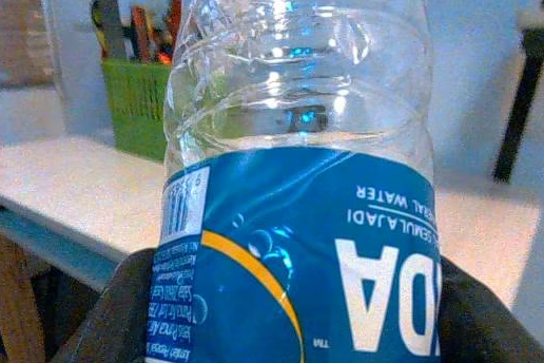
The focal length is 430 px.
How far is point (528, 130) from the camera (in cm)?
49.4
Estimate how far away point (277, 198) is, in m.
0.064
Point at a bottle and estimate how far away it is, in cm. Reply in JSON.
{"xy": [293, 361], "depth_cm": 6.0}
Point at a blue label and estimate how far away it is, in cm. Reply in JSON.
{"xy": [295, 282], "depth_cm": 6.1}
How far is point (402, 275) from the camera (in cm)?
6.5
